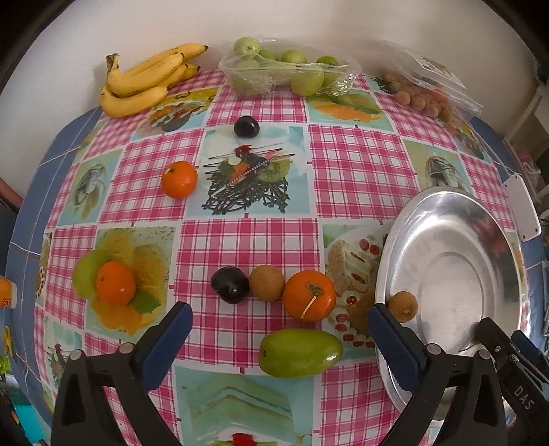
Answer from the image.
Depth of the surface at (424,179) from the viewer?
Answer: 0.199 metres.
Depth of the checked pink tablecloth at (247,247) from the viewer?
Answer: 0.174 metres.
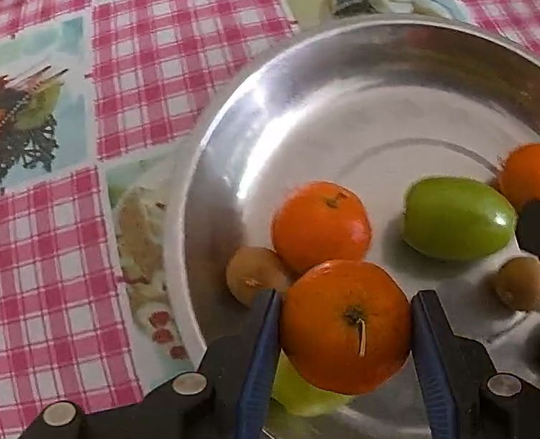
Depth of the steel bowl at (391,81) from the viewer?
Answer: 0.225 metres.
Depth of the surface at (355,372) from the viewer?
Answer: 0.104 metres.
